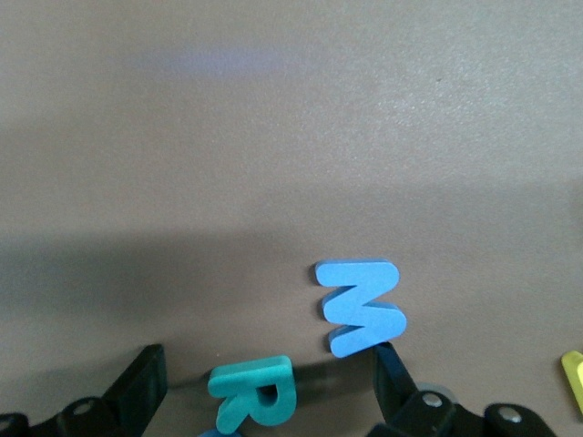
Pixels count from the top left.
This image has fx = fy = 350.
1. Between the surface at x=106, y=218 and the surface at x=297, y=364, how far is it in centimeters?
approx. 9.7 cm
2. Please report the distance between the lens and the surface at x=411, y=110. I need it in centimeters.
approx. 13.7 cm
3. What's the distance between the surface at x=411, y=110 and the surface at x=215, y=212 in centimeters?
approx. 8.6 cm
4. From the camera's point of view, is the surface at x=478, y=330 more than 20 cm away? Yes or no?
no
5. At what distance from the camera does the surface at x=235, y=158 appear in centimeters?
approx. 13.7 cm
